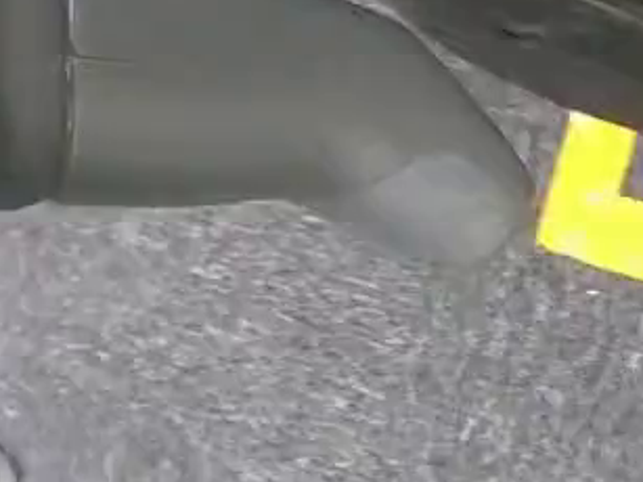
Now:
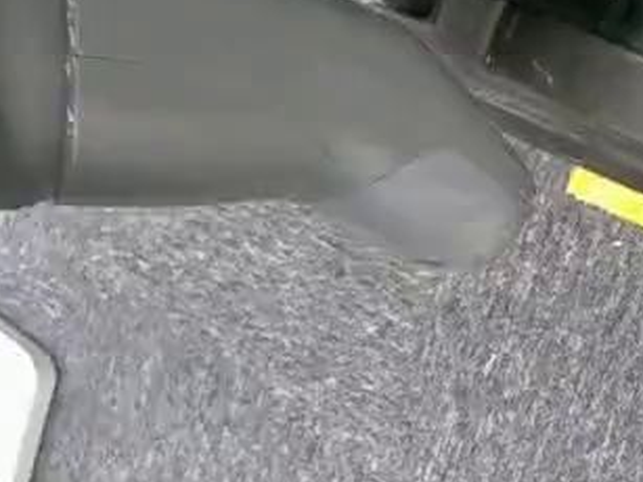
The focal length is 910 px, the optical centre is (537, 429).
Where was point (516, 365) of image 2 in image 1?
[495, 428]
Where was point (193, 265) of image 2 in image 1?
[155, 351]
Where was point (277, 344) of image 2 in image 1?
[244, 427]
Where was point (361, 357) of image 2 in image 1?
[332, 433]
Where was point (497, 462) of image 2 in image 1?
out of view
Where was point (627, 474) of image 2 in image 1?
out of view
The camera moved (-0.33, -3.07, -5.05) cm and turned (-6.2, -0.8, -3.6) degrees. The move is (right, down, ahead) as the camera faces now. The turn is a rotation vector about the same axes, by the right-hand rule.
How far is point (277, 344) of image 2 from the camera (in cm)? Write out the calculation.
Same point in image 1: (244, 427)
Lens distortion: small
With the camera's turn undone = (244, 427) rotated by (6.2, 0.8, 3.6) degrees = (260, 310)
Disparity in y = 310 − 344 = -34 px
Pixels from centre = 310 − 429 = -119 px
Depth = (focal length × move down − pixels from centre × move ahead) ÷ disparity = (910 × (-3.07) − (-119) × (-5.05)) ÷ (-34) = (-2793.7 − 600.95) ÷ (-34) = -3394.65 ÷ (-34) = 99.8 cm
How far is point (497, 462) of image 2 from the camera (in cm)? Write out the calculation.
Same point in image 1: out of view, so can't triangulate
Depth by eye ≈ 87.2 cm
